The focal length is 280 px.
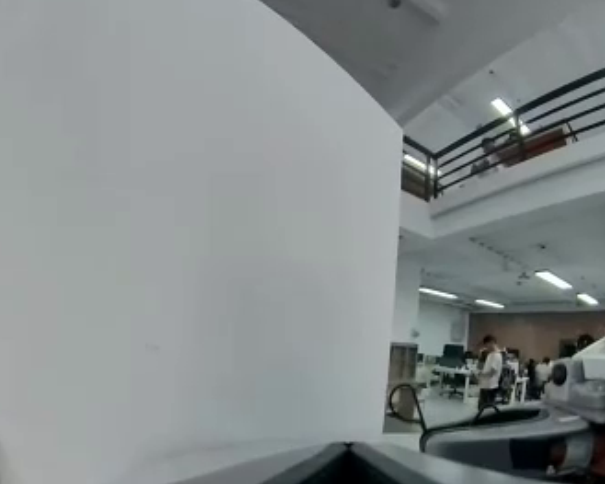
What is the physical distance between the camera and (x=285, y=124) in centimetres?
98.3

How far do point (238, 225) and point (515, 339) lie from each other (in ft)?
19.867

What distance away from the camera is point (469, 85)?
480.4 centimetres

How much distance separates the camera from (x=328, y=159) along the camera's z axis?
1.014 metres

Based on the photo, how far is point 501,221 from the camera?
2.426 meters

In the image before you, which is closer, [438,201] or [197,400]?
[197,400]

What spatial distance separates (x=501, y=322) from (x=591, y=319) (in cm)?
185.3

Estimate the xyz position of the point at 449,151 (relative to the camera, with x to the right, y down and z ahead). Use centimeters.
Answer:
(184.8, -125.5, 336.2)

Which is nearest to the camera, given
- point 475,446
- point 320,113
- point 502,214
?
point 475,446

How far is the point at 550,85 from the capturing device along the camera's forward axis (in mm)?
4013

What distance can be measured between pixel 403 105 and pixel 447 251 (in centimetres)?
263.7

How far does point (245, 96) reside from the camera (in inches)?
37.49

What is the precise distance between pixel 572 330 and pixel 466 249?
10.861 feet

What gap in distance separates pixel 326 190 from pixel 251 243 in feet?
1.075

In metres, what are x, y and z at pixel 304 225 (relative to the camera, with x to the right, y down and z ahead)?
(0.005, -0.054, 0.913)

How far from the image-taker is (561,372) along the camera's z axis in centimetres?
13.2

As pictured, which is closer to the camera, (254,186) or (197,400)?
(197,400)

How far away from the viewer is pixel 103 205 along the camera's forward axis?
2.337 feet

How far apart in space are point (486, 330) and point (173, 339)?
602.4 cm

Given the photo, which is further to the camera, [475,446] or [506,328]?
[506,328]

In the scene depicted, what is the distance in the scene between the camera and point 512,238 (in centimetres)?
310.0

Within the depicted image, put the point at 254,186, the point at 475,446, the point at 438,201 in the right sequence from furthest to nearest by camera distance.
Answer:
1. the point at 438,201
2. the point at 254,186
3. the point at 475,446

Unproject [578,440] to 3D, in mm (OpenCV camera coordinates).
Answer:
(152, 101, 81)
